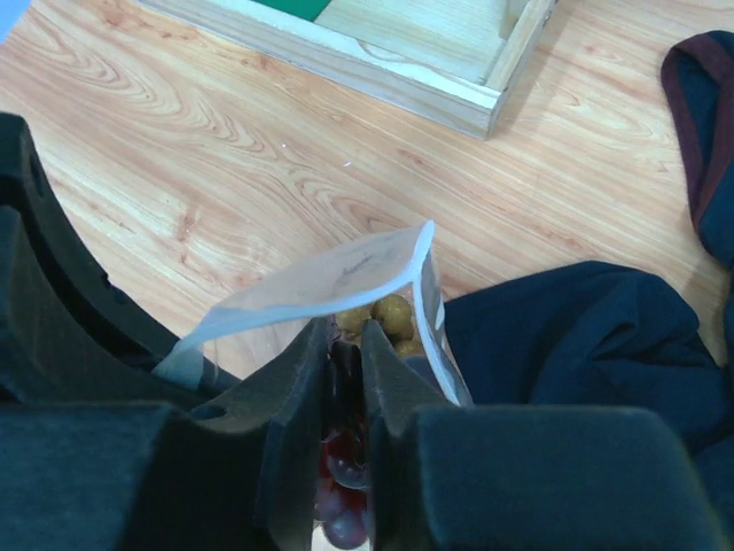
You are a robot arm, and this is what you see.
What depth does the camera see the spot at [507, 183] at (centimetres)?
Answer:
About 37.8 cm.
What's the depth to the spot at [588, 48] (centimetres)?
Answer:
About 39.0 cm.
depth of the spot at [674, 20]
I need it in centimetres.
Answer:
About 38.3 cm.
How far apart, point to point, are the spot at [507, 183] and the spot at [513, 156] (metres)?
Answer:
About 0.024 m.
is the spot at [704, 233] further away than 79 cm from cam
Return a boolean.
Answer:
False
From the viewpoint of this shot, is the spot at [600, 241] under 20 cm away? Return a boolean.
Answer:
False
